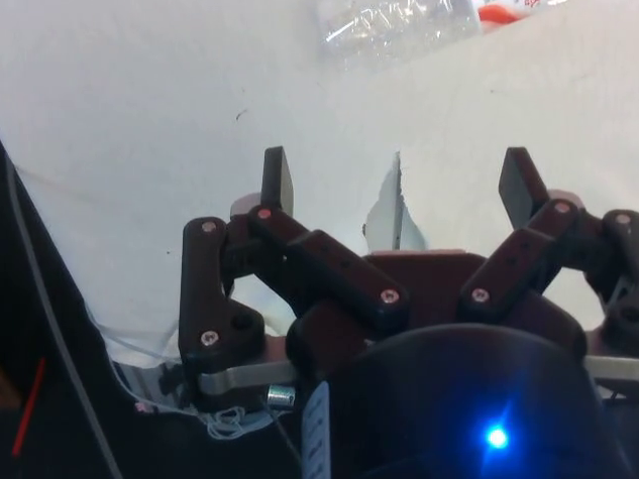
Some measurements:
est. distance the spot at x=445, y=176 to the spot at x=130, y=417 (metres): 0.66
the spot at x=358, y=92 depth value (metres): 0.55
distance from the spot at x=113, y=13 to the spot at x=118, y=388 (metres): 0.68
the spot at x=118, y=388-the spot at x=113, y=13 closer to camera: spot at x=113, y=13
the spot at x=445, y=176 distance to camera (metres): 0.62
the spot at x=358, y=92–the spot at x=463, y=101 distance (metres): 0.10
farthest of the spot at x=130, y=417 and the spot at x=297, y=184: spot at x=130, y=417
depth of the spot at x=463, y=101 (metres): 0.55
